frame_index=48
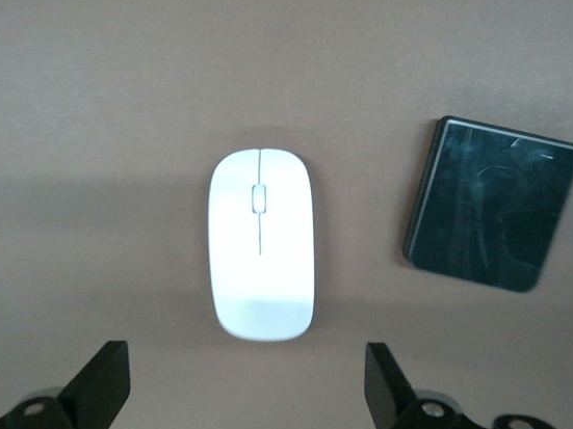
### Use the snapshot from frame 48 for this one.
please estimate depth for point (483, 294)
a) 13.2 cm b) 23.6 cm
b

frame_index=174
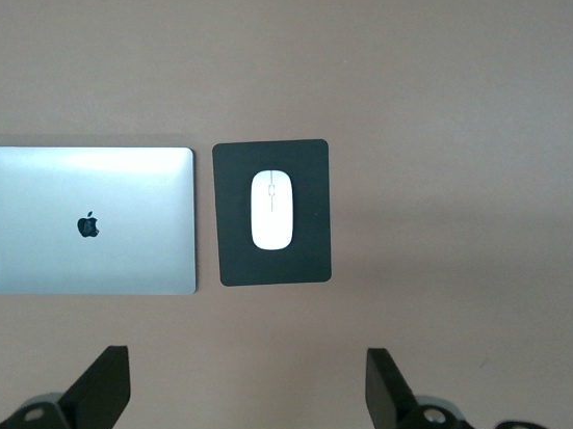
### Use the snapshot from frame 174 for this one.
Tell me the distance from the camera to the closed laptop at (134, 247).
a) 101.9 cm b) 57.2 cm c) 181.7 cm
b

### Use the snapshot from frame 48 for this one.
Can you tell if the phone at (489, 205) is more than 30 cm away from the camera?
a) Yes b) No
b

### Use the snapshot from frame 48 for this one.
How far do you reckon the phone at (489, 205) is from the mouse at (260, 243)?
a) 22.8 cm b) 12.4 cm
b

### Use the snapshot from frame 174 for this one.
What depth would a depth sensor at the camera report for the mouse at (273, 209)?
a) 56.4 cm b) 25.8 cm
a

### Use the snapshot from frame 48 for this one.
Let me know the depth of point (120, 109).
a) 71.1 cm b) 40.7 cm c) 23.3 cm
c

